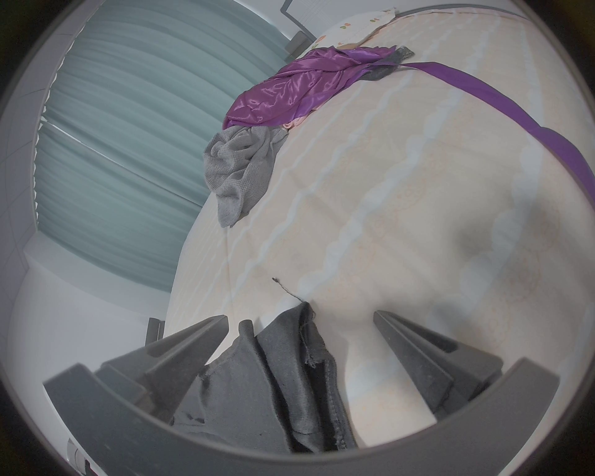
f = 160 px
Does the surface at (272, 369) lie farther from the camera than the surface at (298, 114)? no
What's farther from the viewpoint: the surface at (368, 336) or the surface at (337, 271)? Farther: the surface at (337, 271)
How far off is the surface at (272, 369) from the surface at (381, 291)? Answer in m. Best guess: 0.092 meters.
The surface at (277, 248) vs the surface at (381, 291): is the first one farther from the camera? yes
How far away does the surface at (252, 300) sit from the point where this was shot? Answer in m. Around 0.162 meters.
